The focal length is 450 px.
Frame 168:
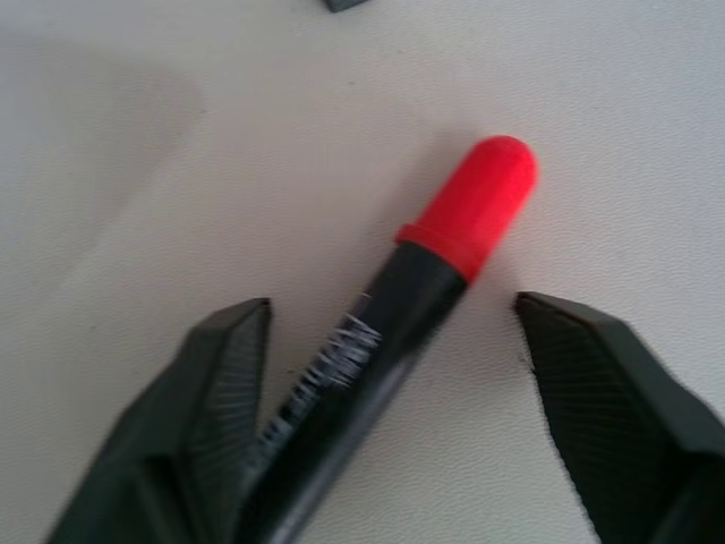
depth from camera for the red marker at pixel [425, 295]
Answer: Looks like 3.5 inches.
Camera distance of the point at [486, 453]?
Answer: Depth: 3.7 inches.
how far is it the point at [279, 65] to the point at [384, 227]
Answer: Somewhere around 1.9 inches.
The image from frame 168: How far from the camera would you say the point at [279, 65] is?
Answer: 4.4 inches from the camera.
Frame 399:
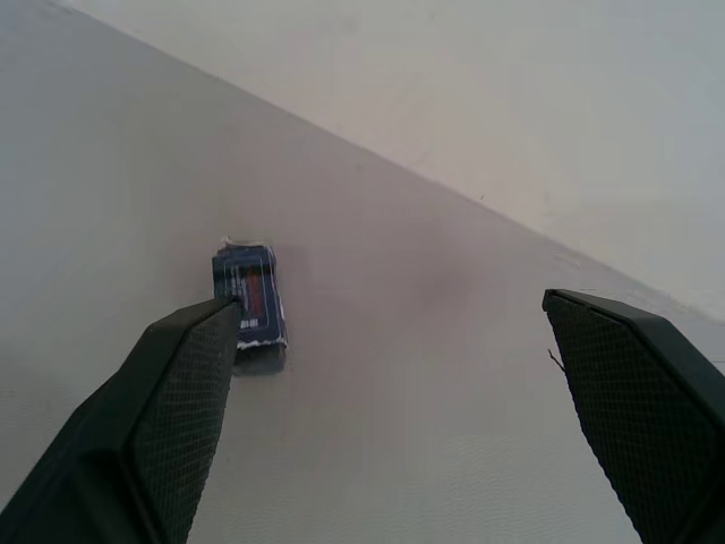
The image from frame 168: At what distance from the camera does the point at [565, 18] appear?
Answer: Its depth is about 4.5 inches.
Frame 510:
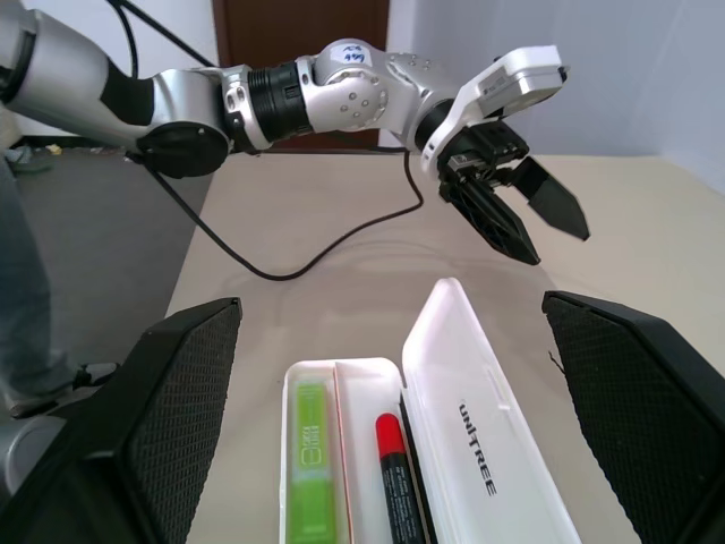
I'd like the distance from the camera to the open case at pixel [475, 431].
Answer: Its depth is about 9.3 inches.
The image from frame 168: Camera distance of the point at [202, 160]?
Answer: It's about 4.2 inches away.
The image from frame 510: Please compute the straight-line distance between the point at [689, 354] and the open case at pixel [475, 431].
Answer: approx 7.2 inches
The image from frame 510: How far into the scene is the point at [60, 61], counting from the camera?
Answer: The camera is 10.6 inches from the point at [60, 61].
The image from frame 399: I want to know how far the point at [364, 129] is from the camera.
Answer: Roughly 5.8 inches from the viewpoint.
